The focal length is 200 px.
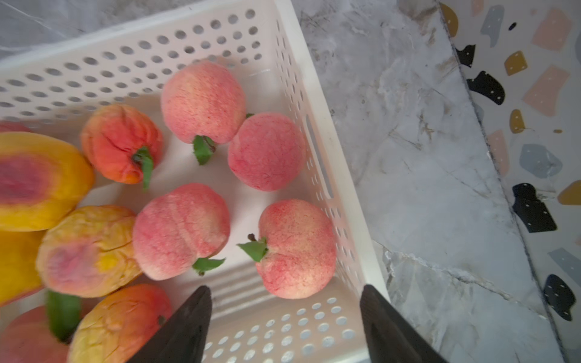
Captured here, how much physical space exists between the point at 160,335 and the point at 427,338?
0.833 feet

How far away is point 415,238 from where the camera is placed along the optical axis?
0.714ft

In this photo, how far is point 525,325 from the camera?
0.687ft

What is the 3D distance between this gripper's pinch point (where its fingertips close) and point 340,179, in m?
0.08

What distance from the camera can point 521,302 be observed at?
0.21 metres

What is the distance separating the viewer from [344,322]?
15.4 cm

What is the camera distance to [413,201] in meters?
0.22

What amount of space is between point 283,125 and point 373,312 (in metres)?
0.13

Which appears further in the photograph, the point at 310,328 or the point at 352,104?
the point at 352,104

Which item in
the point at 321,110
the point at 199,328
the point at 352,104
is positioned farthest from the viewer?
the point at 352,104

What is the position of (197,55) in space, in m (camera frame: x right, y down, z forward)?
(-0.079, -0.104, 0.182)

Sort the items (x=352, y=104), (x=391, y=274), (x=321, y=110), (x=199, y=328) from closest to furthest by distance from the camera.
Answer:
(x=199, y=328) → (x=321, y=110) → (x=391, y=274) → (x=352, y=104)

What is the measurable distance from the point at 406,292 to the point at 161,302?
0.776 ft

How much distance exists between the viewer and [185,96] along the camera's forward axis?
159 millimetres

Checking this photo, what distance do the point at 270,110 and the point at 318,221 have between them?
13.1 centimetres

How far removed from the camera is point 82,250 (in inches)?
5.90

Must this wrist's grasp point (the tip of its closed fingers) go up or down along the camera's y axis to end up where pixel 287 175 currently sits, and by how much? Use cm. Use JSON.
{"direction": "up", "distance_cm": 5.4}

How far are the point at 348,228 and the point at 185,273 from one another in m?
0.17

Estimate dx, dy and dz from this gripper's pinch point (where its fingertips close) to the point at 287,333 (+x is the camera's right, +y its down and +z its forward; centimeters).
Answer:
(0.0, 6.5, 7.0)

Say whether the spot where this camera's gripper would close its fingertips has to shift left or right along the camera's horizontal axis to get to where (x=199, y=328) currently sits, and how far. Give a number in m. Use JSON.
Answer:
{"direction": "left", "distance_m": 0.036}

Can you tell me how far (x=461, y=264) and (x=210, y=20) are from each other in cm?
32.0

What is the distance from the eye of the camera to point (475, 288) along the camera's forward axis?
213 mm

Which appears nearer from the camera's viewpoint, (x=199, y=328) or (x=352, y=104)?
(x=199, y=328)

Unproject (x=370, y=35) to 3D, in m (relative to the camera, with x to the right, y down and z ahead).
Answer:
(0.100, -0.161, 0.243)

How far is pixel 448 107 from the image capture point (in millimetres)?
234

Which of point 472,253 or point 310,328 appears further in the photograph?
point 472,253

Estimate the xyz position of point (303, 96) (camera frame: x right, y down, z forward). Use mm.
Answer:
(13, -61, 157)
